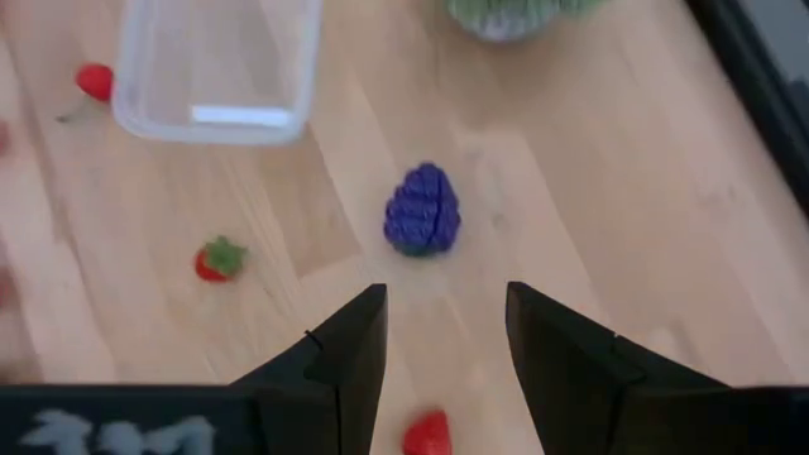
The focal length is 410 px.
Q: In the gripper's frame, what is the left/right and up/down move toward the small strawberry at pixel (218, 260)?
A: left: 13.8 centimetres, then down: 6.0 centimetres
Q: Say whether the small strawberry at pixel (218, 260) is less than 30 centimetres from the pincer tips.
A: yes
